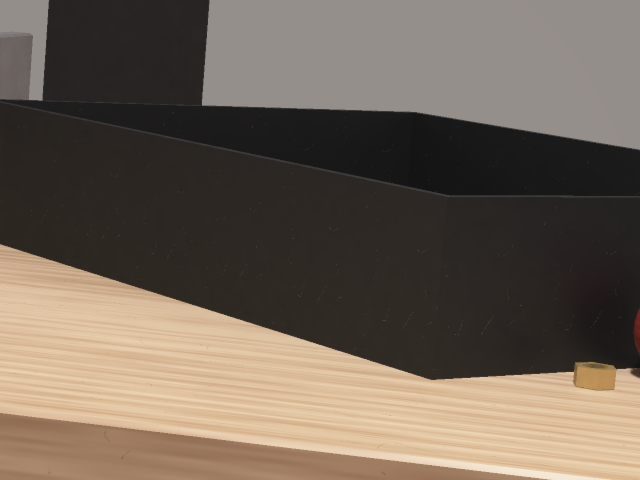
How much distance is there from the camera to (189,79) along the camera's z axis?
439.0 cm

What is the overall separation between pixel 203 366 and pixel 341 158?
18.82 inches

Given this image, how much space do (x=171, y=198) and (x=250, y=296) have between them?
8.0 centimetres

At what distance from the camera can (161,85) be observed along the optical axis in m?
4.250

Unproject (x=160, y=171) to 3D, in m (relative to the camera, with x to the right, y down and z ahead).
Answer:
(-0.076, -0.033, 1.095)

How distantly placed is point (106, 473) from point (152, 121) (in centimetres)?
51.7

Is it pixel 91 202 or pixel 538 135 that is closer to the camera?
pixel 91 202

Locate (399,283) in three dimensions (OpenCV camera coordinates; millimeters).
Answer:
(33, 18, 948)

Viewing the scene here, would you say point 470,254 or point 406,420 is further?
point 470,254

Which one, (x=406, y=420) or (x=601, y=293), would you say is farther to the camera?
(x=601, y=293)

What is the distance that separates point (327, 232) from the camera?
38.88 inches

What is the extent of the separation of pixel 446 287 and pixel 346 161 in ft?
1.522

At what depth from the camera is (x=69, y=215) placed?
45.88 inches

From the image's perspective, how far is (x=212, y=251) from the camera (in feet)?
3.477

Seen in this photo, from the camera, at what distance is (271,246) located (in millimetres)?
1022

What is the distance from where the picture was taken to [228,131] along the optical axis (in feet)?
4.372

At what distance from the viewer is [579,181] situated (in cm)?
129.1
